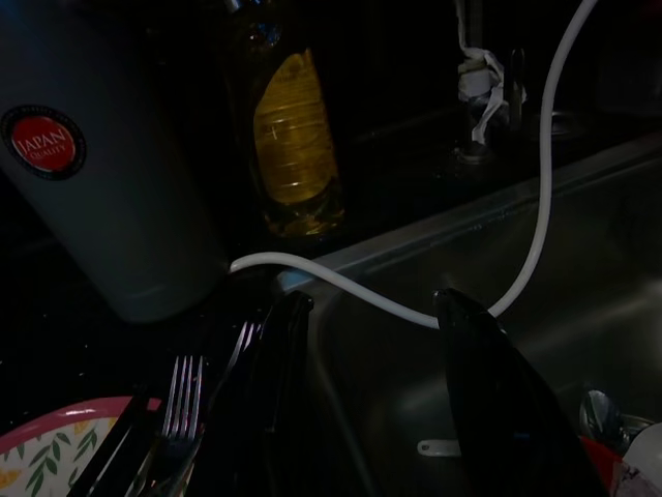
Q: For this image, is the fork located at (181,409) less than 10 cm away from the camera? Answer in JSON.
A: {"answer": false}
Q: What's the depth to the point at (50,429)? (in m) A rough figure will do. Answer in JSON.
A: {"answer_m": 0.26}
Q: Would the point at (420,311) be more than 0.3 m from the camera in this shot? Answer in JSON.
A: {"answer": true}
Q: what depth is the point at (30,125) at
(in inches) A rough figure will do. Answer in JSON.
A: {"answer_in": 10}
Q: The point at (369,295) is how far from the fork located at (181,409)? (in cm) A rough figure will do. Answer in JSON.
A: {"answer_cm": 20}
